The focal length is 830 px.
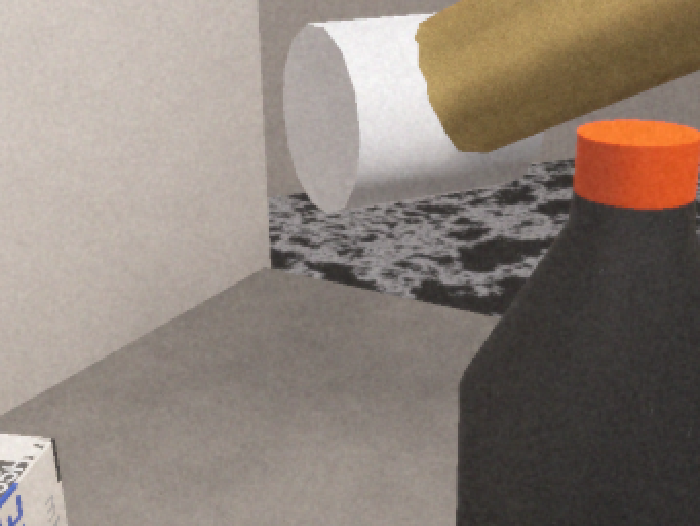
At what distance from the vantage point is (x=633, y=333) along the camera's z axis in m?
0.21

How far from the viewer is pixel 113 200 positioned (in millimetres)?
745

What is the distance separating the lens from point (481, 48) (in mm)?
373

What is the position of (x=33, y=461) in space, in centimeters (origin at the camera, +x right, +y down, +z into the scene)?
(-11.2, 7.0, 29.3)

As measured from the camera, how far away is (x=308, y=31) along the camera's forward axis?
0.41 m

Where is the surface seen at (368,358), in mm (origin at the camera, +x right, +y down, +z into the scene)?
(16, 85, 766)

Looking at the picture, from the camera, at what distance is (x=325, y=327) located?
2.708 ft

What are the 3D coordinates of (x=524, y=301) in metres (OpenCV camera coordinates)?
(0.048, 0.010, 0.236)

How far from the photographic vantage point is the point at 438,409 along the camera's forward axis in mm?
685

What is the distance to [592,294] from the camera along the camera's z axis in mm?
217

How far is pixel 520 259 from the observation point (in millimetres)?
2933

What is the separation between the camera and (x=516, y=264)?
289.8 centimetres
